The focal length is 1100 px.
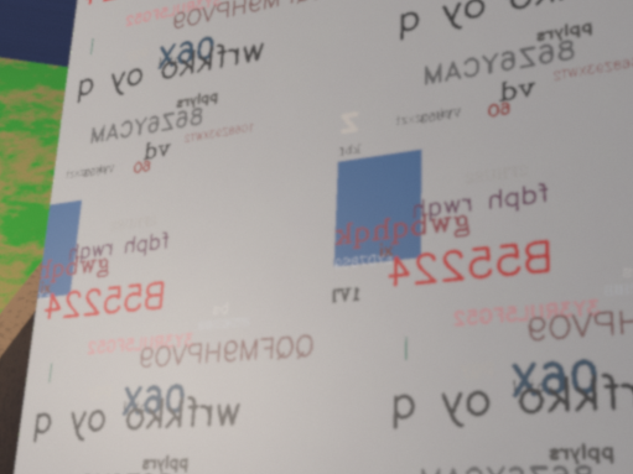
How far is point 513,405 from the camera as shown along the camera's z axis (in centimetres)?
20.7

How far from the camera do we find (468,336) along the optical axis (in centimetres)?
21.5

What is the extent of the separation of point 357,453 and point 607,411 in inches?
1.92

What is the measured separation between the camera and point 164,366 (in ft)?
0.79

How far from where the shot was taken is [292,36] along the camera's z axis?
259 millimetres

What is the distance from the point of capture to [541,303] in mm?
211

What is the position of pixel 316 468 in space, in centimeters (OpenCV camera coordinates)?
(0.0, 4.6, 21.8)

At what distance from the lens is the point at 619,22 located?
0.740ft

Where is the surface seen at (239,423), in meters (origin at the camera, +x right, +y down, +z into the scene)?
(-0.016, 0.039, 0.229)

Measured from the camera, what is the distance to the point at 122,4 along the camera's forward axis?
28.5 centimetres

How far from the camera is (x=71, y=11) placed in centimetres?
82.5

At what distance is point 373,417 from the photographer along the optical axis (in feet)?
0.71

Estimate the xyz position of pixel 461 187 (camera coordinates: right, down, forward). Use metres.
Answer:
(0.030, -0.010, 0.227)
